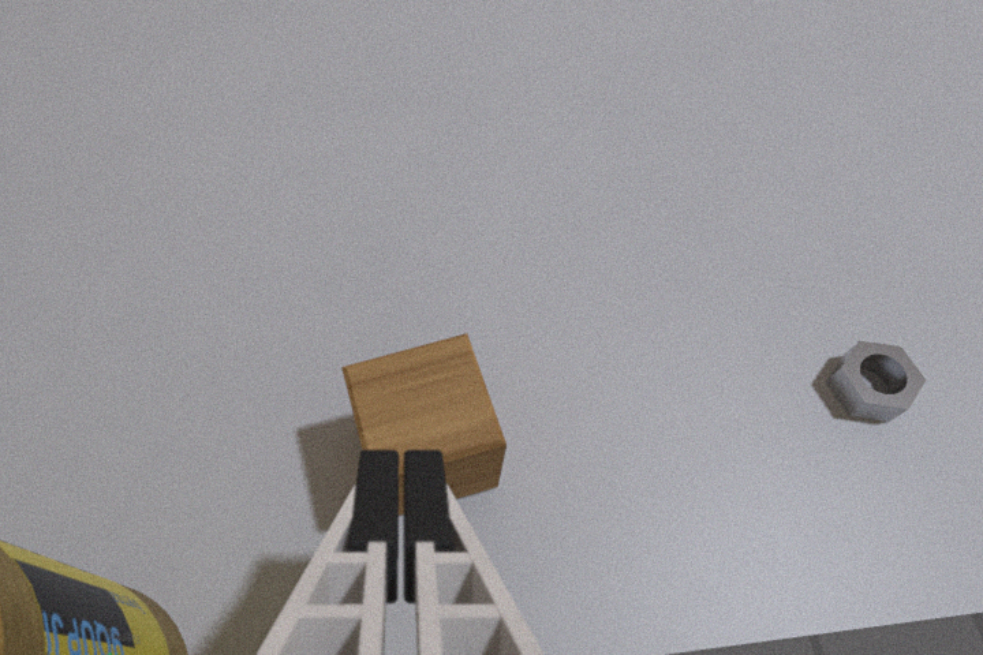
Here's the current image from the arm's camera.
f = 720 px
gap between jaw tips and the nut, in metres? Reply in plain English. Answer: 0.157 m.
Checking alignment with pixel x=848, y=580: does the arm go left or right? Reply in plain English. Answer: Right, as far as I can tell.
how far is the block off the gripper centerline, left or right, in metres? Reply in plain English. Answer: Approximately 0.007 m to the right.
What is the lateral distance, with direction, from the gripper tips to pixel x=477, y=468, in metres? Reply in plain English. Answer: It comes to 0.019 m to the right.
